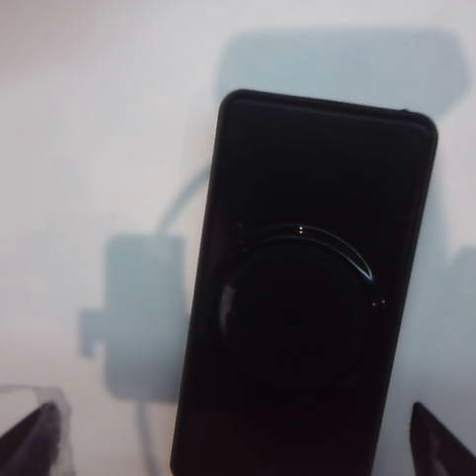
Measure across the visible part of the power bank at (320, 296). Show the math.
True size ≈ 7.1 cm
Endpoints: (196, 280), (403, 308)
Apparent size = √((403 - 196)² + (308 - 280)²) = 209 px
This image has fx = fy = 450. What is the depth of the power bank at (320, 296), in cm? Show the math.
Depth = focal length · true size / apparent size = 450 · 7.1 / 209 = 15.3 cm
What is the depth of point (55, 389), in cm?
18.4
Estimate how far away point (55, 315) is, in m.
0.18
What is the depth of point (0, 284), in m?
0.18
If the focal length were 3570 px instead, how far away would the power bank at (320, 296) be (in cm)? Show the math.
Depth = focal length · true size / apparent size = 3570 · 7.1 / 209 = 121.3 cm
